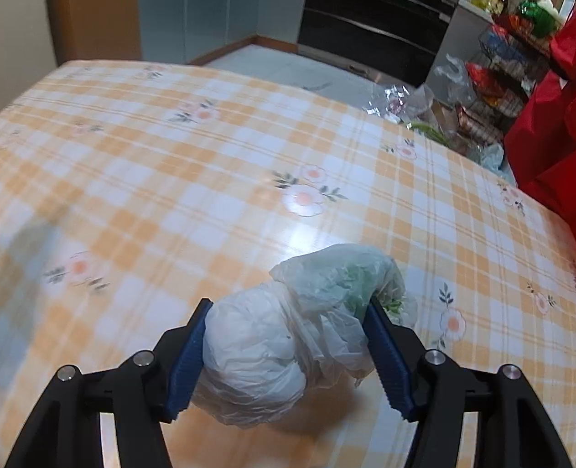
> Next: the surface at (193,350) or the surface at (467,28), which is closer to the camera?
The surface at (193,350).
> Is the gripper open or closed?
Open, around the plastic
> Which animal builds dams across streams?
The beaver
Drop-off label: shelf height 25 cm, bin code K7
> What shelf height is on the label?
The shelf height on the label is 25 cm.
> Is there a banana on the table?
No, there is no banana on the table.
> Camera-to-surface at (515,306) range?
22.2 cm.
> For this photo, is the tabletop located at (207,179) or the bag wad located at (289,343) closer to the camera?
The bag wad.
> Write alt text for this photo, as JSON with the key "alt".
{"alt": "Black gripper fingers on either side of a crumpled clear plastic bag on a checked, flowered tablecloth"}
